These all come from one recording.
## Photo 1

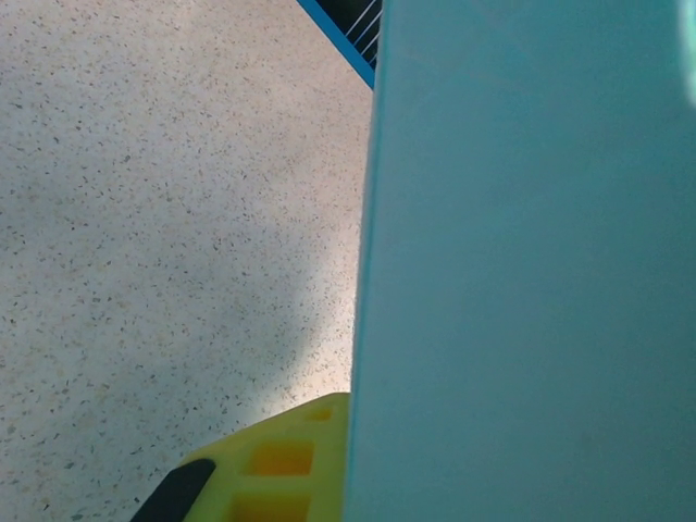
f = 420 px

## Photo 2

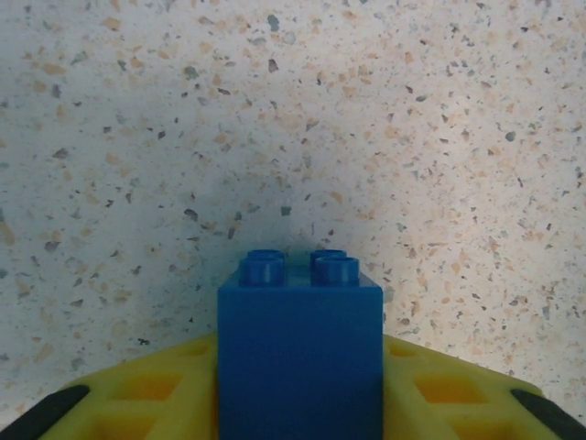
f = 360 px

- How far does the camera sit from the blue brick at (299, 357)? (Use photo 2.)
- 0.070 m
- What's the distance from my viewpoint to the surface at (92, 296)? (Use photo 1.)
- 0.275 m
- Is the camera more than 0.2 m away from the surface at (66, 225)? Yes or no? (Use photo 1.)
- yes
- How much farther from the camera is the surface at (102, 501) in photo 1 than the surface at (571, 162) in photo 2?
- 0.119 m
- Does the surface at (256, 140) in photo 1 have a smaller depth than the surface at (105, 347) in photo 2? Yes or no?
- no
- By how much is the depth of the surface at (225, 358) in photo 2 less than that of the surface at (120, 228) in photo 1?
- 0.236 m
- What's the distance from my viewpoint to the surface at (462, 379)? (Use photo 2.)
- 0.068 m
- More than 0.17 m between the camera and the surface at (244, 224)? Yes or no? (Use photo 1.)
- yes
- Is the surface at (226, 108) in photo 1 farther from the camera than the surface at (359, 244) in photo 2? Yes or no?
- yes
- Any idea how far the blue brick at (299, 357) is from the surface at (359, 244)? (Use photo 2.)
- 0.043 m
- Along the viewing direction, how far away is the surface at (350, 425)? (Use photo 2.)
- 0.070 m
